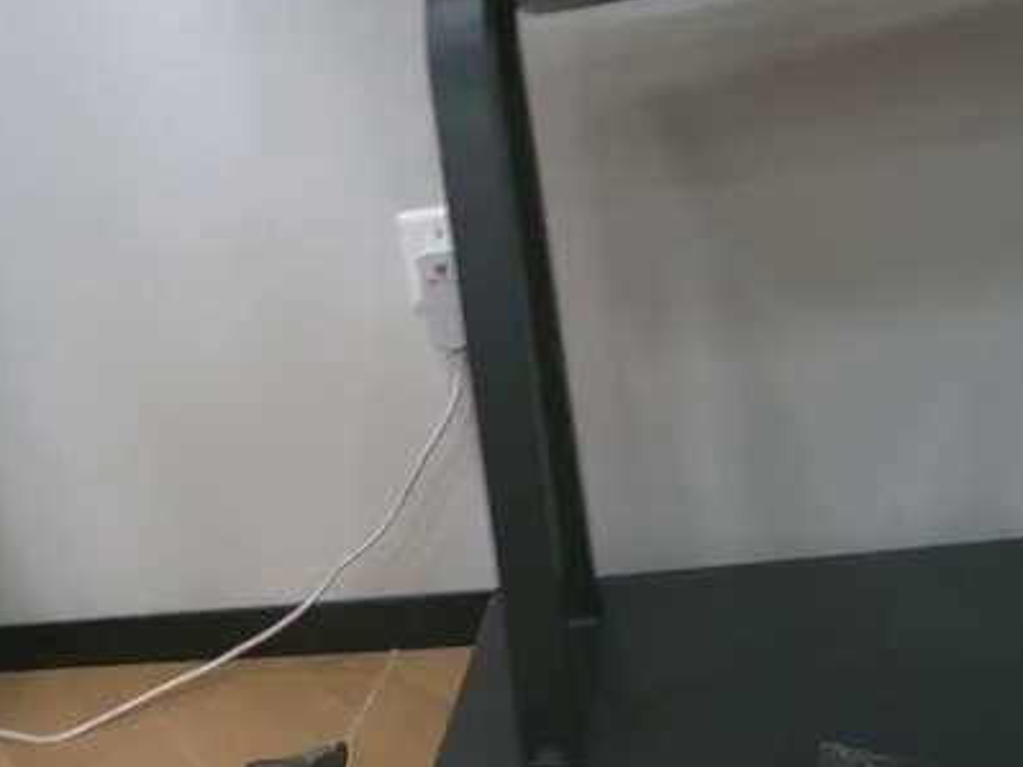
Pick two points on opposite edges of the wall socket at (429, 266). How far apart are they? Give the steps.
Actual span: about 12.1 cm
Opposite edges: (422, 208), (440, 345)
Span in the image = sqrt((440 - 422)^2 + (345 - 208)^2) = 138 px
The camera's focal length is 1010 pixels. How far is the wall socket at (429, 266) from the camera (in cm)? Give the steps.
Depth = focal length * actual span / span in the image = 1010 * 12.1 / 138 = 88.6 cm
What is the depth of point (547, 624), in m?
0.661
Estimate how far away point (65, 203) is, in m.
0.940
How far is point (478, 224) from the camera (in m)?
0.615
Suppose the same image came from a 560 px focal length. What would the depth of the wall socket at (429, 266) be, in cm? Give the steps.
Depth = focal length * actual span / span in the image = 560 * 12.1 / 138 = 49.1 cm
